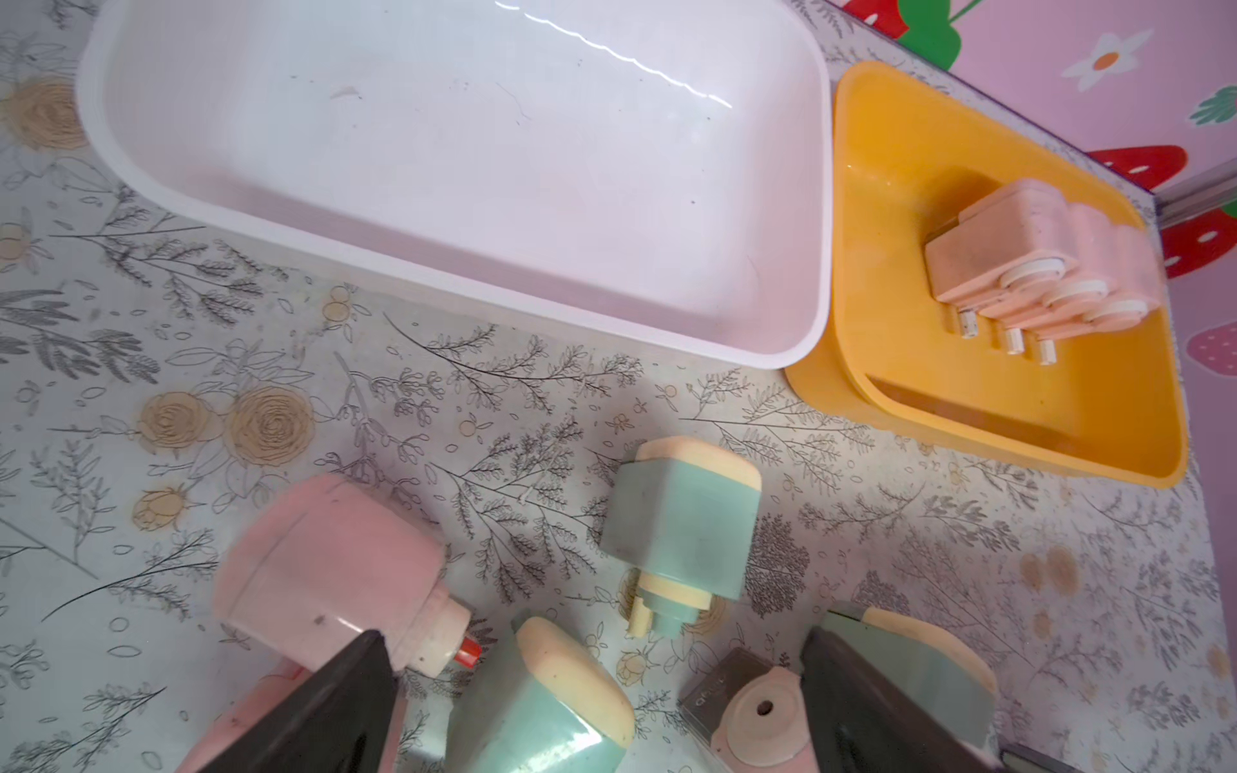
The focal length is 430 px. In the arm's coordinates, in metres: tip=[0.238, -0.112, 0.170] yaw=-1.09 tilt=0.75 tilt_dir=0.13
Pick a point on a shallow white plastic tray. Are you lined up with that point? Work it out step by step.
Shallow white plastic tray: pixel (560, 159)
Spot straight below the gripper: (515, 560)
Error right in the image ≈ 0.018 m
Error up in the image ≈ 0.247 m
Image right, in the arm's axes = (cos(yaw), sin(yaw)) = (cos(-1.09), sin(-1.09)) = (0.462, -0.887)
Image up, in the arm's axes = (-sin(yaw), cos(yaw)) = (0.887, 0.462)
Move = error right × image right + error up × image up = 0.018 × (0.462, -0.887) + 0.247 × (0.887, 0.462) = (0.227, 0.098) m
Goal = tip + move = (0.238, -0.112) + (0.227, 0.098) = (0.465, -0.014) m
Distance to move = √(0.227² + 0.098²) = 0.247 m
Lined up (within 0.02 m)? 0.247 ≥ 0.02, so no
